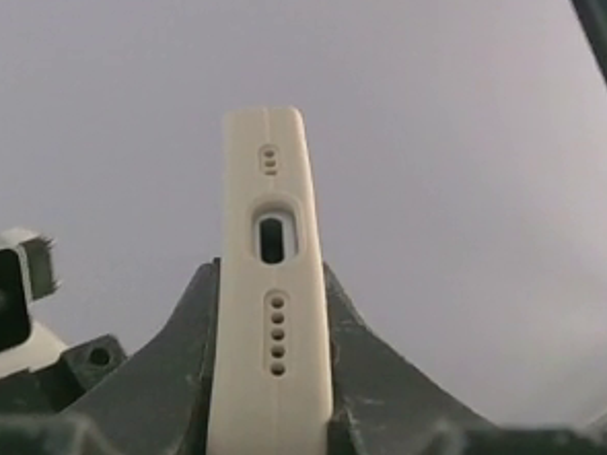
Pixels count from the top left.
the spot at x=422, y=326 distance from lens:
0.921 metres
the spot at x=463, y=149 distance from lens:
0.904 metres
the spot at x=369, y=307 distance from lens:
0.900 metres
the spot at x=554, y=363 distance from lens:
0.975 metres
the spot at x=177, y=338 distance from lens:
0.105 metres
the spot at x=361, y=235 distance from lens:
0.886 metres
